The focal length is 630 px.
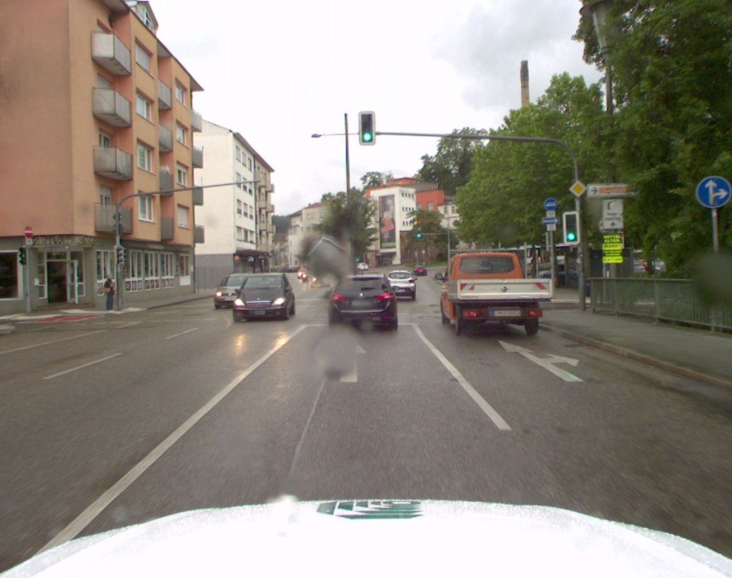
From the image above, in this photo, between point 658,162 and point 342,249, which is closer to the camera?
point 658,162

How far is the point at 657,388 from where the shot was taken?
7.80 metres

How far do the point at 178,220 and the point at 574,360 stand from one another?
123ft

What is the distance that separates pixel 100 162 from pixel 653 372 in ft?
96.6

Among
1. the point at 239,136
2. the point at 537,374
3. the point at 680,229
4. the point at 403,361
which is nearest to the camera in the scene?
the point at 537,374

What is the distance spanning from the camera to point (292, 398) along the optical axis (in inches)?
295

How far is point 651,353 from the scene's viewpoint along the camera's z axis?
9887mm

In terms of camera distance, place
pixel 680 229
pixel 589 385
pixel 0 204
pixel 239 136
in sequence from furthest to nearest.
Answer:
pixel 239 136
pixel 0 204
pixel 680 229
pixel 589 385

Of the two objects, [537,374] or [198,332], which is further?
[198,332]

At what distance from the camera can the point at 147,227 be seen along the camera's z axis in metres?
36.6

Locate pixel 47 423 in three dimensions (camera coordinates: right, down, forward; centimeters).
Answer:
(-326, 134, 650)

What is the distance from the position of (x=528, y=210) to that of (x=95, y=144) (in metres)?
26.1

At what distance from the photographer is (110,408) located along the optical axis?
6917 millimetres

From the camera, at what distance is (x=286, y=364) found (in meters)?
10.1

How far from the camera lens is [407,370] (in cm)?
920

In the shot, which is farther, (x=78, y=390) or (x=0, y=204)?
(x=0, y=204)

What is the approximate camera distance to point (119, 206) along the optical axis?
34.4 metres

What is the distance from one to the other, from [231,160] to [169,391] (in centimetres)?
6135

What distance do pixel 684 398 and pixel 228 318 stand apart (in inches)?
698

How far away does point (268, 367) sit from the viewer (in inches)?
389

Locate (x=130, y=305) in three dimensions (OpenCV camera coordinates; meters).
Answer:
(-12.33, 0.83, 33.05)

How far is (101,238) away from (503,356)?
2748cm

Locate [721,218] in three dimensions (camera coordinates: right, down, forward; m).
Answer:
(8.81, -1.74, 15.75)
